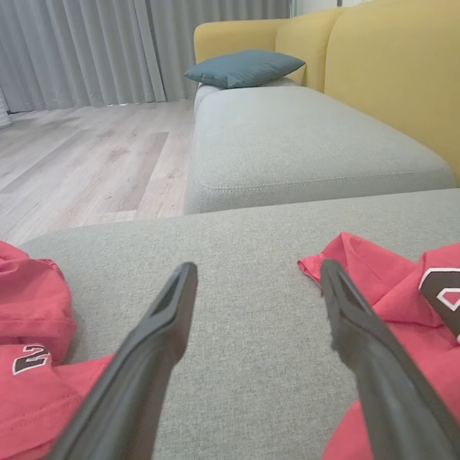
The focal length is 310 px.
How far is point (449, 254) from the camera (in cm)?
21.4
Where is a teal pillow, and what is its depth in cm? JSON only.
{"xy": [244, 69], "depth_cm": 152.2}
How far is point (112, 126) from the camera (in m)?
2.516
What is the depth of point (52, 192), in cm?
144.2
